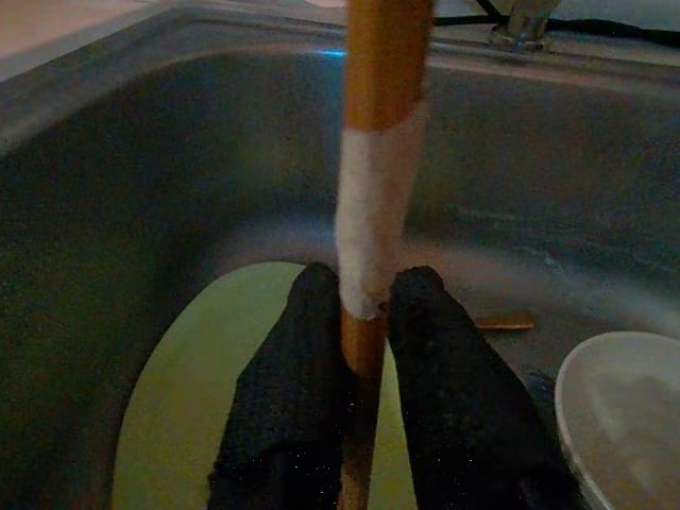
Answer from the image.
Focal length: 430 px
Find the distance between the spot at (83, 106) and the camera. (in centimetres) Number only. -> 20.8
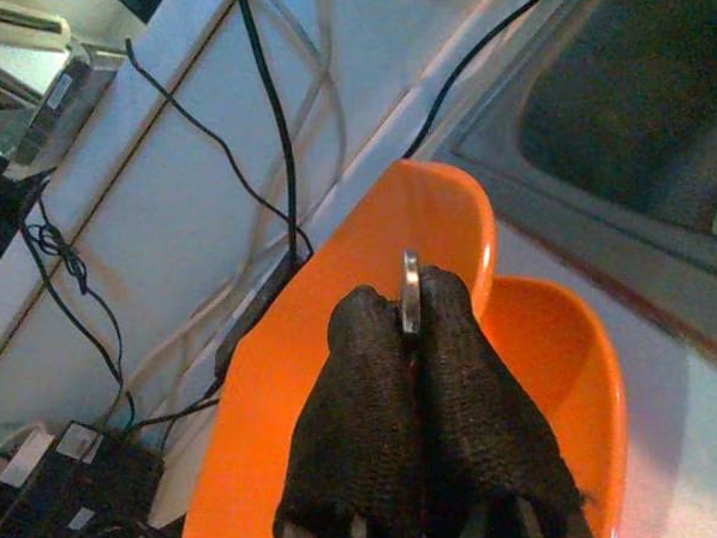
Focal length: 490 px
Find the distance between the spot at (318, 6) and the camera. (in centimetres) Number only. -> 39.2
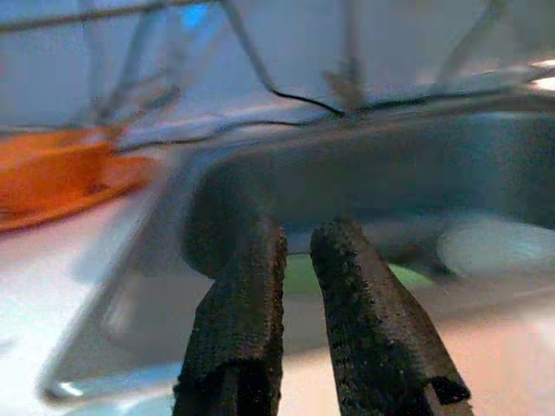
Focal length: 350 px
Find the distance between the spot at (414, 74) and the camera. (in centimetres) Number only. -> 57.4
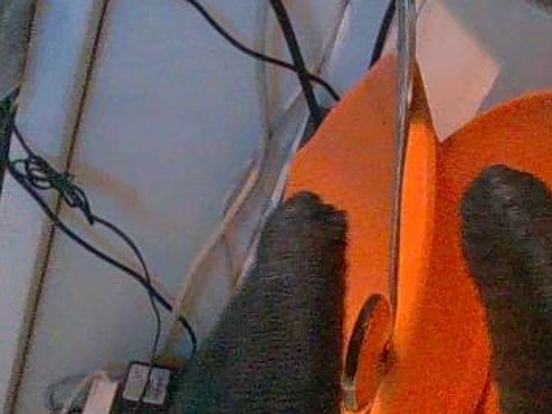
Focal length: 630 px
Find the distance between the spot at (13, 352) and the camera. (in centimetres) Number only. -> 60.4
